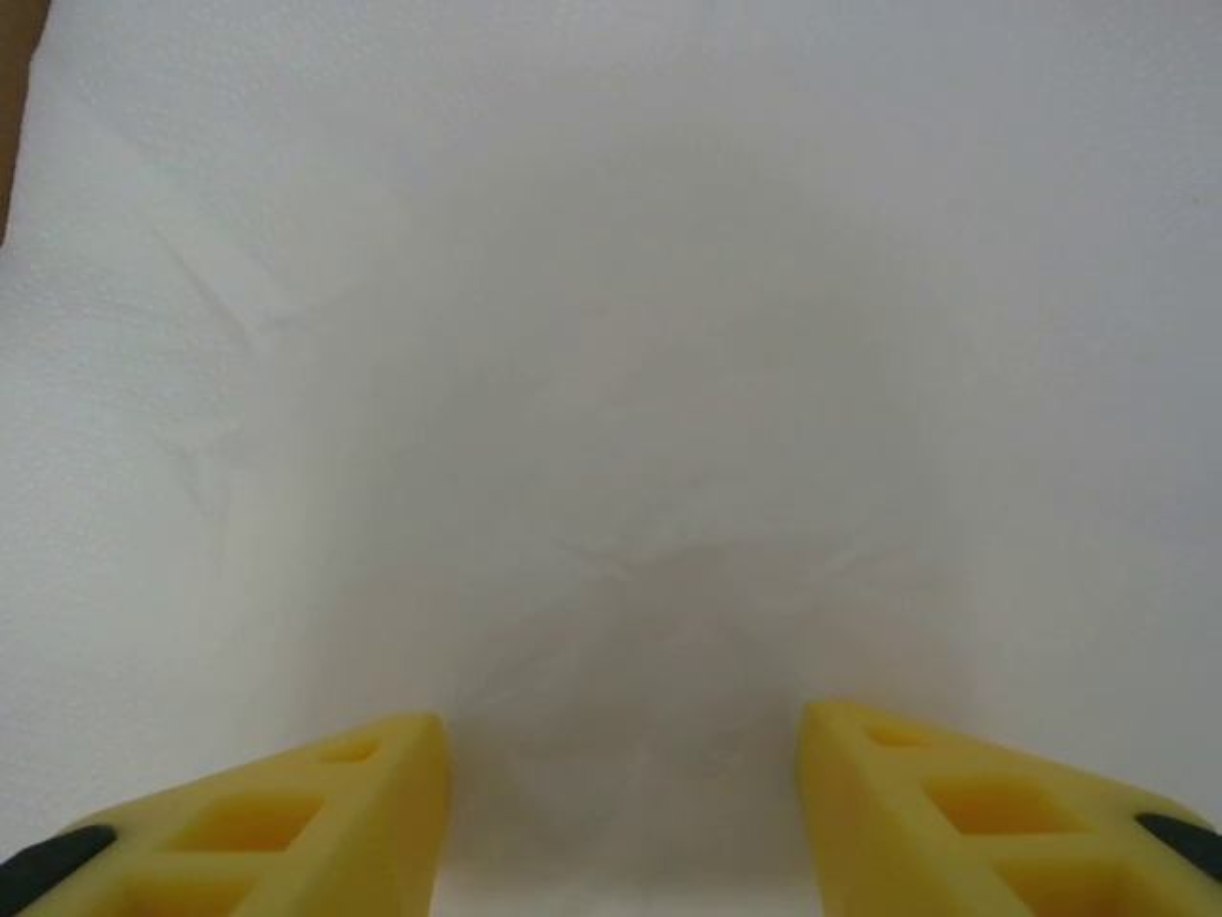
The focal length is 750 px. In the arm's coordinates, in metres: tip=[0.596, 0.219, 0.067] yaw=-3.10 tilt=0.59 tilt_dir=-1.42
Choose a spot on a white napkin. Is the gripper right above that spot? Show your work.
White napkin: pixel (611, 287)
Spot straight below the gripper: (623, 738)
Gap right in the picture ≈ 0.000 m
Gap up in the picture ≈ 0.059 m
Picture right, in the arm's axes = (cos(yaw), sin(yaw)) = (cos(-3.10), sin(-3.10)) = (-0.999, -0.042)
Picture up, in the arm's axes = (-sin(yaw), cos(yaw)) = (0.042, -0.999)
Move = gap right * picture right + gap up * picture up = 0.000 * (-0.999, -0.042) + 0.059 * (0.042, -0.999) = (0.002, -0.059) m
Target = tip + move = (0.596, 0.219) + (0.002, -0.059) = (0.598, 0.160) m
Length of the move = sqrt(0.002^2 + (-0.059)^2) = 0.059 m
Lined up (within 0.02 m)? 0.059 >= 0.02, so no
